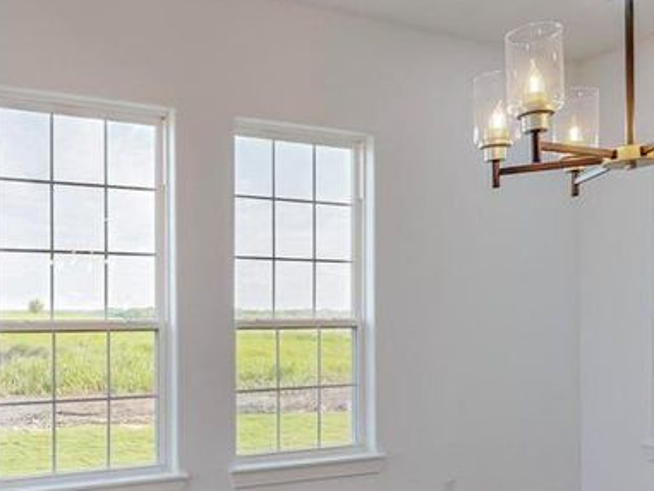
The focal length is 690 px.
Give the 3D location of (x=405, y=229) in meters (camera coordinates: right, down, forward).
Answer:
(0.40, -0.08, 4.11)

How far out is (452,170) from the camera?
4330 mm

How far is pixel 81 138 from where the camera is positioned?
123 inches

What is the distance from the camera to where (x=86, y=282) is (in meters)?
3.07

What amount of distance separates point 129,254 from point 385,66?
6.01ft

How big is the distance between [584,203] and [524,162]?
52cm

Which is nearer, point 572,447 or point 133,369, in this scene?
point 133,369

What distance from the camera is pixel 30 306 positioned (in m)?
2.91

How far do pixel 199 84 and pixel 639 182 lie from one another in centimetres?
278

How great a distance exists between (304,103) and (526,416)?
2373mm

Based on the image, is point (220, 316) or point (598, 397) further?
point (598, 397)

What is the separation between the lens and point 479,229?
4.44 meters

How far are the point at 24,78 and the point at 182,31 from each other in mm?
825

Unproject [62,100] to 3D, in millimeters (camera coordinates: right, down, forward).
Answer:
(-1201, -660, 3038)

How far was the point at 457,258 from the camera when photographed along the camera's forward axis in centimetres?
432

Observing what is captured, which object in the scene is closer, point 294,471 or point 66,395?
point 66,395

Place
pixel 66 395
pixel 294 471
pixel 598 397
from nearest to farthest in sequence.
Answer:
pixel 66 395 → pixel 294 471 → pixel 598 397

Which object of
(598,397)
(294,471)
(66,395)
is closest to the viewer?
(66,395)

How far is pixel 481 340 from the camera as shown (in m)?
4.39

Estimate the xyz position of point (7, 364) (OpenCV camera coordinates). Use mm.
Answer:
(-1405, 521, 2818)

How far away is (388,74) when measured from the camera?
4125 mm

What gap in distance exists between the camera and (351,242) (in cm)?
398

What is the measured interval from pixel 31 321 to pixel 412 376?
216 centimetres
